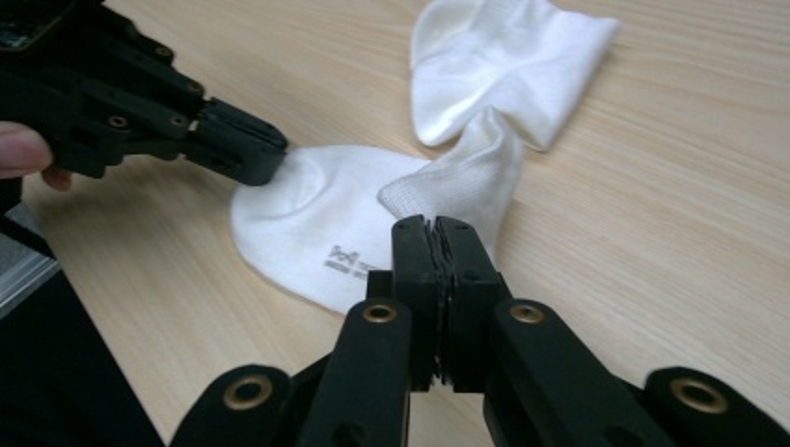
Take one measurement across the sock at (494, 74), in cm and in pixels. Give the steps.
Real span ≈ 8.2 cm
Edge pixels: (412, 74), (591, 74)
Span in pixels = 591 - 412 = 179 px
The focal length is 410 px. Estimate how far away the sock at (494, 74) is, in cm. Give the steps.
Distance = focal length · real span / span in pixels = 410 · 8.2 / 179 = 18.8 cm
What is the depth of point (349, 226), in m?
0.18
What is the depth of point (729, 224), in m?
0.15
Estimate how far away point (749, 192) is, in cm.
15.2
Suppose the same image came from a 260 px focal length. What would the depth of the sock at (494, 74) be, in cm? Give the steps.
Distance = focal length · real span / span in pixels = 260 · 8.2 / 179 = 11.9 cm
